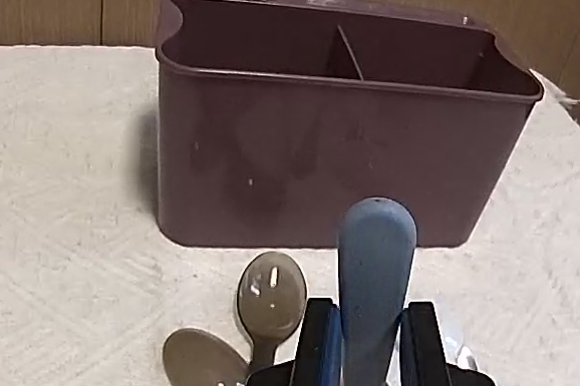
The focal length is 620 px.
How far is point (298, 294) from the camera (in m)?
0.285
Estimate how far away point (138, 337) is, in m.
0.256
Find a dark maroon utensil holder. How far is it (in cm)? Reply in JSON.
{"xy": [293, 106], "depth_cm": 26.7}
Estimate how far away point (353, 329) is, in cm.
11.8
